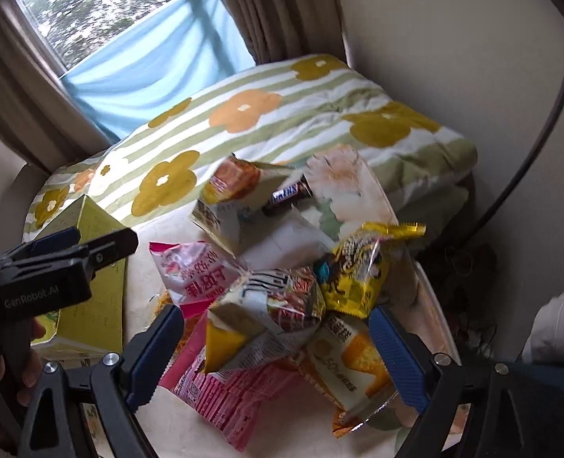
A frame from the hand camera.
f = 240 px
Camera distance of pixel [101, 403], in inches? Roughly 1.6 inches
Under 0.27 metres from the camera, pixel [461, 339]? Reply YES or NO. NO
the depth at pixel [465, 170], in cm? Roughly 41.9 centimetres
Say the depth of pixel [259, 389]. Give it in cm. Roughly 18.0 centimetres
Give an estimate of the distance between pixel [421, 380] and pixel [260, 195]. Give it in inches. Roughly 9.6 inches
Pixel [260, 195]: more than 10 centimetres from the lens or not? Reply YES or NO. YES
